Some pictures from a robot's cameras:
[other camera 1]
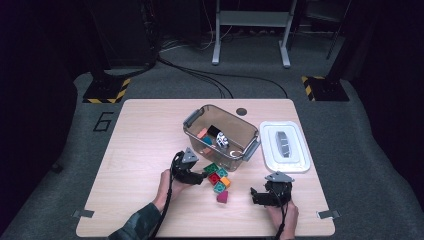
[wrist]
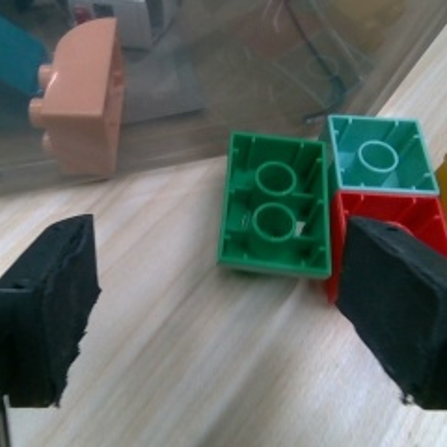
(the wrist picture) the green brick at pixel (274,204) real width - 32 mm
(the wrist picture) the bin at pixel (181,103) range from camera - 127 mm
